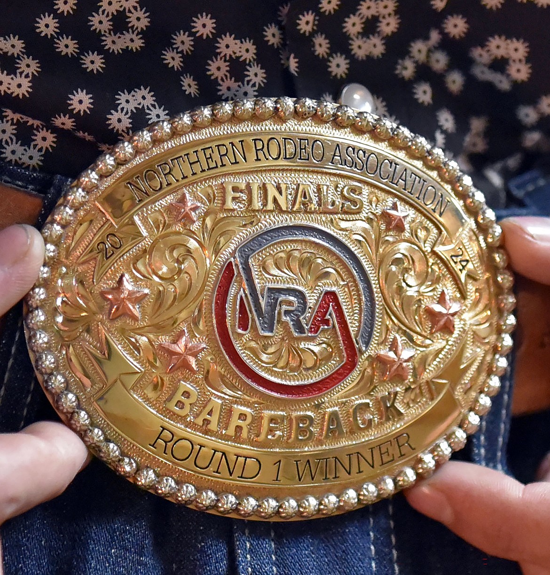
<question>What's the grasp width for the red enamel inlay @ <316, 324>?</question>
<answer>~1.3 inches</answer>
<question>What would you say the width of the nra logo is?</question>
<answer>~1.4 inches</answer>
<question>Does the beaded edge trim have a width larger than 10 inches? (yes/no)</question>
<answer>no</answer>
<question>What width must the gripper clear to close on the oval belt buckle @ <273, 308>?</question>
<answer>~4.3 inches</answer>
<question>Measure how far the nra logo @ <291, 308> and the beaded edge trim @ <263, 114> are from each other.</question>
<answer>~1.7 inches</answer>
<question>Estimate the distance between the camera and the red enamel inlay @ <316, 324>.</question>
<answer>~7.1 inches</answer>
